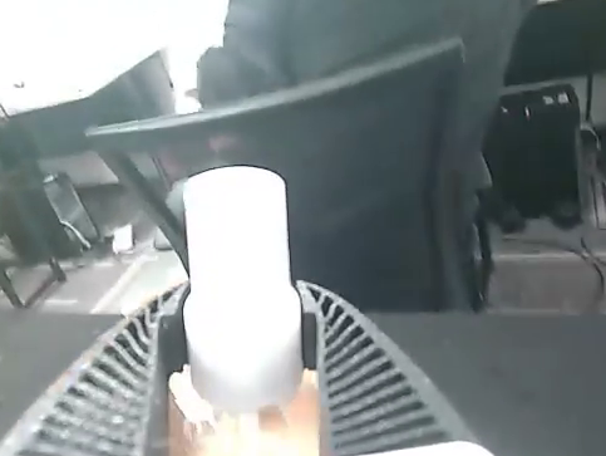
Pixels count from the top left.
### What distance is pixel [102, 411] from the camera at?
3.4 in

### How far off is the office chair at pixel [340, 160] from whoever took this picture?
22.0 in

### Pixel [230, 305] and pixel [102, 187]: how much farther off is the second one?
80.9 in

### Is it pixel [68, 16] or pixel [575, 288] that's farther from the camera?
pixel [68, 16]

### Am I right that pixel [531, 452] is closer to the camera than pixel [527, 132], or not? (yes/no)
yes

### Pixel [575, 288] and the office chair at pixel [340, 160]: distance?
36.9 in

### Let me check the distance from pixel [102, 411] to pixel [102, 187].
87.5 in

